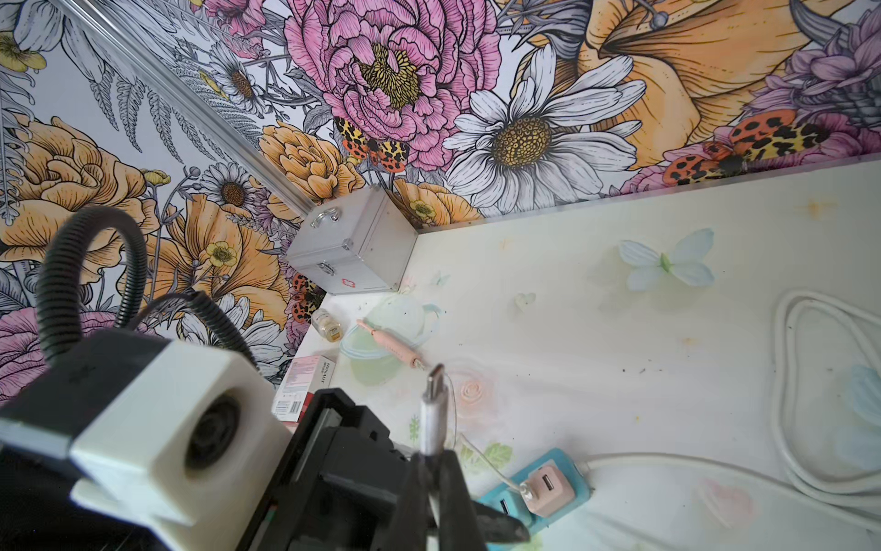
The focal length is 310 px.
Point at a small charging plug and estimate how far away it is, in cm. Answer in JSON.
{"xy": [552, 490], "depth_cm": 29.0}
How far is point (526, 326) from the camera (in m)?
0.47
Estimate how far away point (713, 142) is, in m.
0.41
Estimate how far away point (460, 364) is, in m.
0.51
